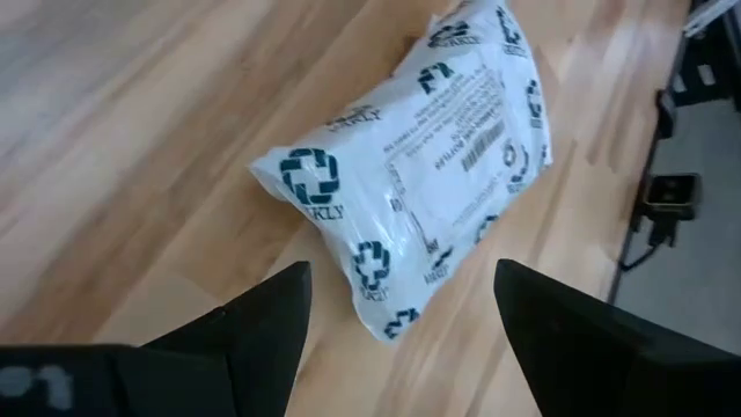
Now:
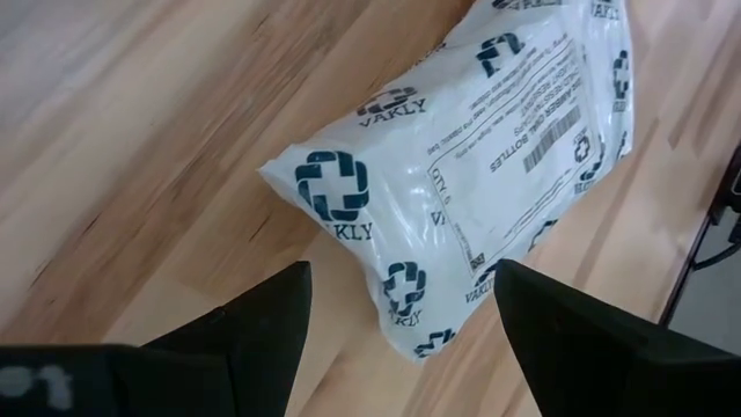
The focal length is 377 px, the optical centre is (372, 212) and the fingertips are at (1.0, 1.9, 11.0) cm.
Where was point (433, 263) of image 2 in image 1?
[395, 244]
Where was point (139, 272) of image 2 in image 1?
[142, 262]
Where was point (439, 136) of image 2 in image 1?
[392, 138]
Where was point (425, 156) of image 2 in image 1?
[382, 154]
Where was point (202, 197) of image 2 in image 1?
[195, 198]
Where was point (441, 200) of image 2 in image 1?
[398, 191]
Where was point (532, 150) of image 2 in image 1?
[467, 153]
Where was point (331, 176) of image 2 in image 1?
[309, 167]
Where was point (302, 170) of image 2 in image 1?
[285, 164]
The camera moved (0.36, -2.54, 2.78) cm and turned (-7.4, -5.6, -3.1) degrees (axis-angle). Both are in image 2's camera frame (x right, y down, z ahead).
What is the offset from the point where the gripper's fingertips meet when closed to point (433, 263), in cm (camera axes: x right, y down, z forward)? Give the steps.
Match in image 1: (395, 244)
Lens distortion: small
Corrected for the turn = (395, 244) rotated by (7.4, 5.6, 3.1) degrees = (432, 197)
Shift in y = 197 − 263 = -66 px
Pixels from centre = 197 − 212 = -15 px
Depth = (focal length × move down − pixels from centre × move ahead) ÷ shift = (377 × (-2.54) − (-15) × 2.78) ÷ (-66) = (-957.58 − (-41.7)) ÷ (-66) = -915.88 ÷ (-66) = 13.9 cm
Right of the camera = (x − centre x) × depth ÷ focal length = (433 − 372) × 13.9 ÷ 377 = 2.2 cm
Down from the camera = (y − centre y) × depth ÷ focal length = (263 − 212) × 13.9 ÷ 377 = 1.9 cm
From the fingertips = (right, down, depth) − fingertips = (2.2, 1.9, 13.9) − (1.0, 1.9, 11.0) = (1.2, 0.0, 2.9) cm
Is that point where the fingertips would close? no
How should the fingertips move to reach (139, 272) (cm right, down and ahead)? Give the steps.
Match in image 1: (142, 262)
Lens distortion: small
Corrected for the turn = (142, 262) rotated by (7.4, 5.6, 3.1) degrees = (190, 201)
Shift in y = 201 − 272 = -71 px
Pixels from centre = 201 − 212 = -11 px
Depth = (focal length × move down − pixels from centre × move ahead) ÷ shift = (377 × (-2.54) − (-11) × 2.78) ÷ (-71) = (-957.58 − (-30.58)) ÷ (-71) = -927 ÷ (-71) = 13.1 cm
Right of the camera = (x − centre x) × depth ÷ focal length = (139 − 372) × 13.1 ÷ 377 = -8.1 cm
Down from the camera = (y − centre y) × depth ÷ focal length = (272 − 212) × 13.1 ÷ 377 = 2.1 cm
From the fingertips = (right, down, depth) − fingertips = (-8.1, 2.1, 13.1) − (1.0, 1.9, 11.0) = (-9.1, 0.2, 2.1) cm
Is that point where the fingertips would close? no
